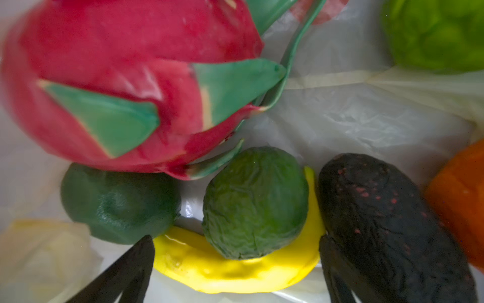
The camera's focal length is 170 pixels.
<question>If the gripper heads right from where it is now, is it moving away from the bumpy green fruit at (434, 30)?</question>
<answer>No.</answer>
<question>Which way — right or left — should the gripper move to back off from the dragon fruit at (133, 81)?</question>
<answer>Right.</answer>
<question>Toward which side of the frame must the bumpy green fruit at (434, 30) be moved to get to the green avocado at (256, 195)? Say left or right.</question>
<answer>Left.</answer>
<question>To end up at the green avocado, does the dragon fruit at (133, 81) have to move farther from the camera or closer to it?</question>
<answer>Farther.</answer>
<question>In this photo, which way must the bumpy green fruit at (434, 30) travel vertically to reach the dragon fruit at (133, 81): up or down?</question>
<answer>Down.</answer>
<question>For the gripper to move toward the green avocado, is the correct image-space direction up or down?</question>
<answer>Up.</answer>
